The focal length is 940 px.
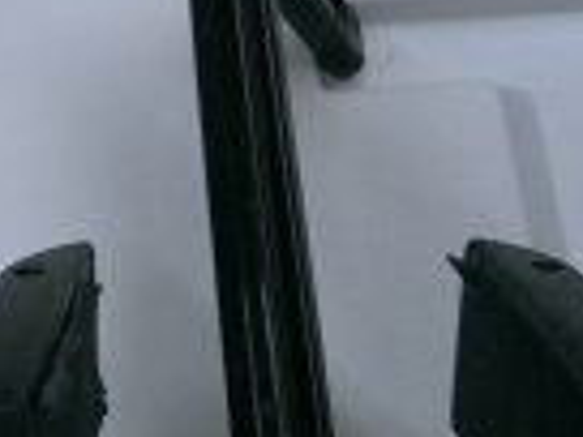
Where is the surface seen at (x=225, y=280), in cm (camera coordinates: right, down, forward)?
(-0.7, 0.6, 9.4)

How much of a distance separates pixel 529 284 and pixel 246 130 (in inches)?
1.26

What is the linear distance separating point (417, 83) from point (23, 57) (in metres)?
0.063

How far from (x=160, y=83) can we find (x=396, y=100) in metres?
0.037

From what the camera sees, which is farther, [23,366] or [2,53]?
[2,53]

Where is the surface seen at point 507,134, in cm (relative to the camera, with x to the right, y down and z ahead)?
(3.3, -1.3, 14.8)

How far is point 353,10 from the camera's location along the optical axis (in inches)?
5.85

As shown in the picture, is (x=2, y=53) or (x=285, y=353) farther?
(x=2, y=53)

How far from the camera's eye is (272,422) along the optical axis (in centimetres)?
8.8

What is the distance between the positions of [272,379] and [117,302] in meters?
0.049

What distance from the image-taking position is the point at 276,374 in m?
0.090

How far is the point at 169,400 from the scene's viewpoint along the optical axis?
128 millimetres

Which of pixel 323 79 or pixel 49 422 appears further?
pixel 323 79

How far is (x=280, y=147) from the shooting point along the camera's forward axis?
99 mm

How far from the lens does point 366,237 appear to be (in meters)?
0.138

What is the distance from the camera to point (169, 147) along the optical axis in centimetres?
14.1

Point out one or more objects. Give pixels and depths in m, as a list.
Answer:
- raised black handle (263, 267): 0.093 m

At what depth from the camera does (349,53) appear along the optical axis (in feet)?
0.478
